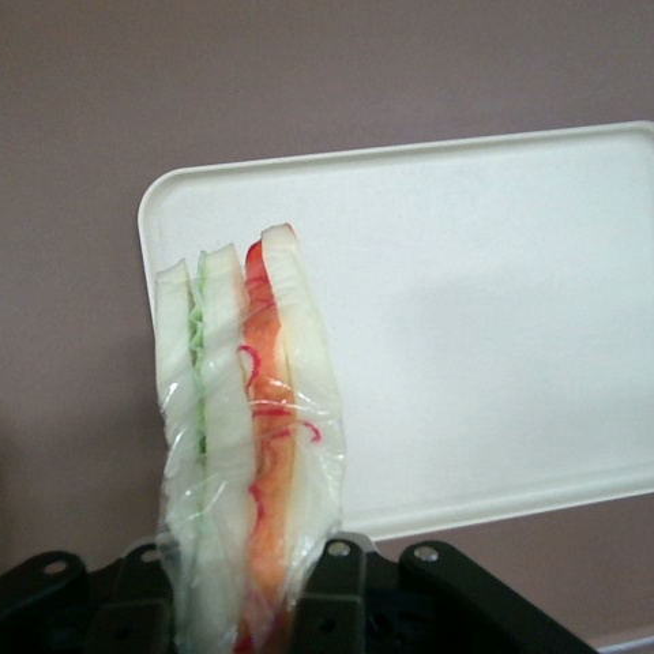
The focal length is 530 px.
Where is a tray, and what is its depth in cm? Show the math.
Pixel: (504, 285)
Opposite edges: (407, 146), (447, 527)
Size in the image = √((447 − 407)² + (527 − 146)²) = 383 px
Real size ≈ 27.4 cm
Depth = focal length × real size ÷ size in the image = 530 × 27.4 ÷ 383 = 37.9 cm
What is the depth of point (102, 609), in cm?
8.9
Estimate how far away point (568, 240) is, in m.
0.383
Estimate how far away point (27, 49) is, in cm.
34.1
